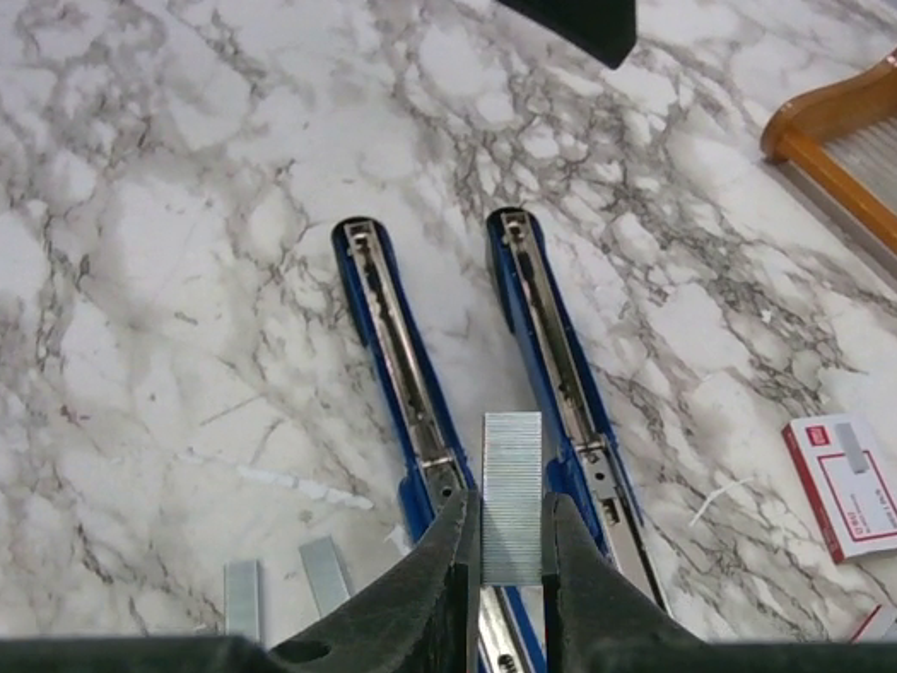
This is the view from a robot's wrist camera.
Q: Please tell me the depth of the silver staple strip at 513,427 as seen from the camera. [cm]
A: 16
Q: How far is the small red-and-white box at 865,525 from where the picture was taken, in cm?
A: 32
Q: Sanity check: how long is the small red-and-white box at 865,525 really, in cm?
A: 7
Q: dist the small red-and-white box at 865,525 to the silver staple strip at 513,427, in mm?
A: 216
